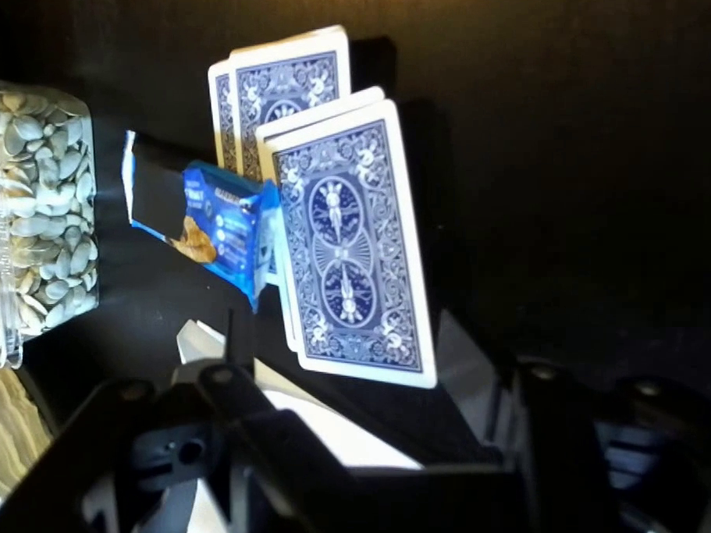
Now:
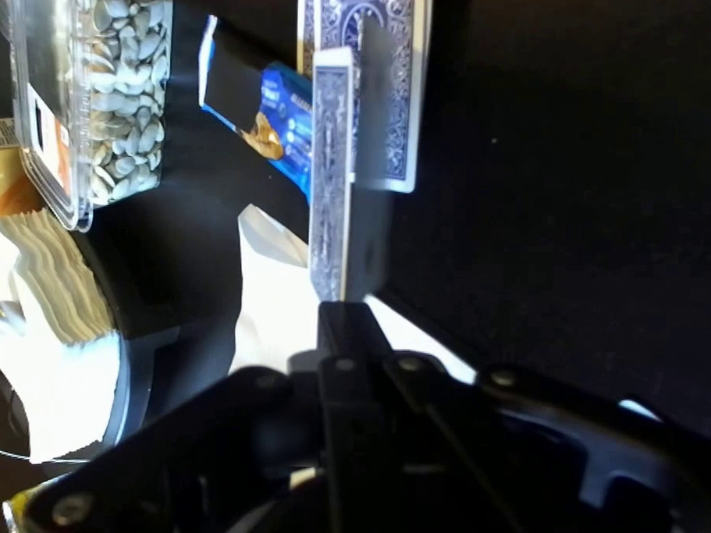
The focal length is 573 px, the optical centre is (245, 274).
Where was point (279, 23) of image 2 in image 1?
[198, 128]
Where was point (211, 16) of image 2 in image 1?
[129, 131]
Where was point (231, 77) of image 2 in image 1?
[154, 186]
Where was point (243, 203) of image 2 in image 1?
[182, 318]
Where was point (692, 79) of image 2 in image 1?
[643, 138]
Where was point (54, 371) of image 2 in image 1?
out of view
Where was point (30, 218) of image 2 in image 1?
out of view
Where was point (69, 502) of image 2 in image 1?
on the gripper
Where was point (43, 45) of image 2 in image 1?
out of view
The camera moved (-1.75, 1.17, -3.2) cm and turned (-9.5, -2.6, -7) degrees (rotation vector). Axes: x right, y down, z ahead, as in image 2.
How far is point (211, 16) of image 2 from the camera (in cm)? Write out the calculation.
Match in image 1: (129, 131)
Lens distortion: small
With the camera's turn undone = (129, 131) rotated by (9.5, 2.6, 7) degrees = (175, 14)
Disparity in x = 175 - 211 = -36 px
Pixels from centre = 175 - 245 = -70 px
Depth = (focal length * move right - pixels from centre * move ahead) / disparity = (573 * (-1.75) - (-70) * (-3.2)) / (-36) = (-1002.75 - 224) / (-36) = -1226.75 / (-36) = 34.1 cm
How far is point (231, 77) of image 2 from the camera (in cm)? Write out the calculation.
Match in image 1: (154, 186)
Lens distortion: small
With the camera's turn undone = (154, 186) rotated by (9.5, 2.6, 7) degrees = (195, 77)
Disparity in x = 195 - 231 = -36 px
Pixels from centre = 195 - 245 = -50 px
Depth = (focal length * move right - pixels from centre * move ahead) / disparity = (573 * (-1.75) - (-50) * (-3.2)) / (-36) = (-1002.75 - 160) / (-36) = -1162.75 / (-36) = 32.3 cm
